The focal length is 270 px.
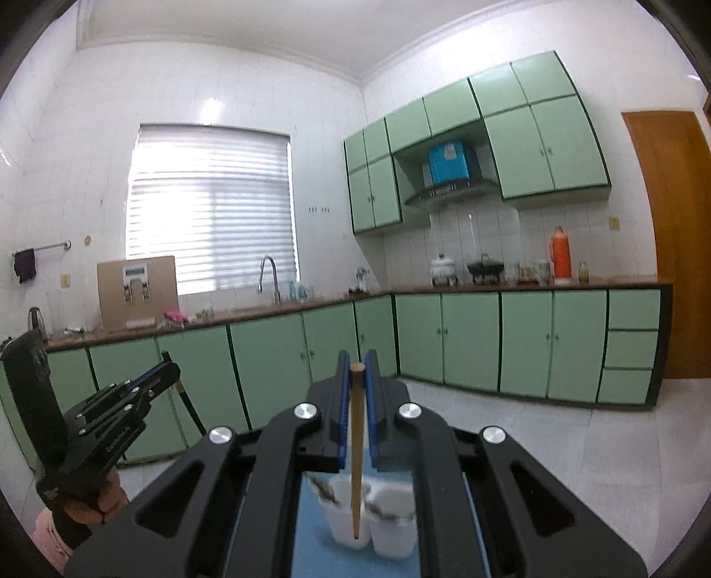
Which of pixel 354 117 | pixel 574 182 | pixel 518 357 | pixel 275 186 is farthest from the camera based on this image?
pixel 354 117

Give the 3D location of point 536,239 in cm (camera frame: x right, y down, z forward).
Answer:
(138.9, -40.3, 176.8)

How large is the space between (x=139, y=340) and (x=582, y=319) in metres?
2.419

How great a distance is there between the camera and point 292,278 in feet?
7.453

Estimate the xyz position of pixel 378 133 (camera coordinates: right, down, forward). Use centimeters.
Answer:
(19.4, -148.2, 225.6)

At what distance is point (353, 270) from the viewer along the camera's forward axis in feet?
8.874

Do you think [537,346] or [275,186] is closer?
[537,346]

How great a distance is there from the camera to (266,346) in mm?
1547

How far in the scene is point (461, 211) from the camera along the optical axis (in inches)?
88.49

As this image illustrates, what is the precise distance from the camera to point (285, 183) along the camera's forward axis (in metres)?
2.236

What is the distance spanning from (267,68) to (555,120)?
8.784ft

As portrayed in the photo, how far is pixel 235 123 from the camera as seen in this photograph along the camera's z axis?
189.0 centimetres

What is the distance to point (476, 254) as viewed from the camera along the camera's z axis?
2.188 meters

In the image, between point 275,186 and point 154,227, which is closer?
point 154,227

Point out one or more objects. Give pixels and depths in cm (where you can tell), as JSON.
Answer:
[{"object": "blue mat", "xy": [311, 534]}, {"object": "light wooden chopstick", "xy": [357, 454]}, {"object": "brown counter", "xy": [489, 287], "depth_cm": 166.3}, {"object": "orange flask", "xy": [561, 254], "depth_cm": 127.2}]

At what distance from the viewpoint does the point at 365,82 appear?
2800 millimetres

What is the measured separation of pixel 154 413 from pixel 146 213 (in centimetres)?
135.4

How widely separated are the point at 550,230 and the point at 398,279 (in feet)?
5.357
